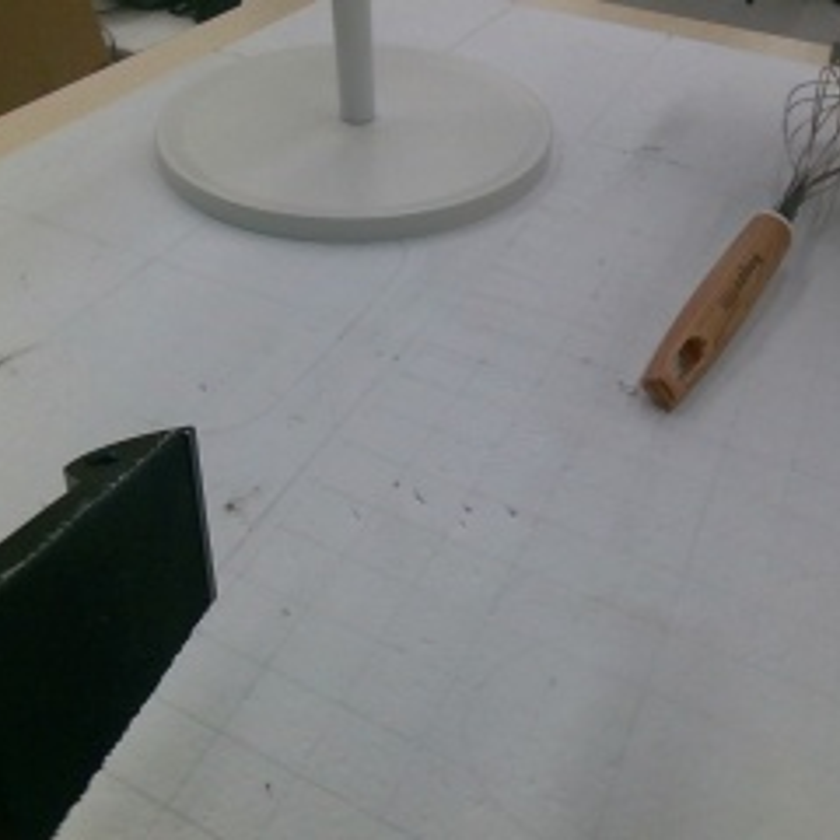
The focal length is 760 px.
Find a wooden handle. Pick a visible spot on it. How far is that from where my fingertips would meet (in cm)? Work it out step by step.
Where the fingertips would meet: pixel (562, 470), depth ≈ 11.4 cm
Wooden handle: pixel (726, 295), depth ≈ 30.2 cm
Forward = object depth - fingertip depth = 30.2 - 11.4 = 18.8 cm
Right of the fingertips ≈ 8.1 cm
Down from the fingertips ≈ -5.7 cm
Total distance = √(forward² + right² + down²) = √(18.8² + 8.1² + (-5.7)²) = 21.2 cm
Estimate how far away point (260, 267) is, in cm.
33.3
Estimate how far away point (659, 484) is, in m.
0.258
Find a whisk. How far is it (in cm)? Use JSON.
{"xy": [834, 124], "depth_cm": 48.5}
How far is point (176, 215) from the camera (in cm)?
35.9
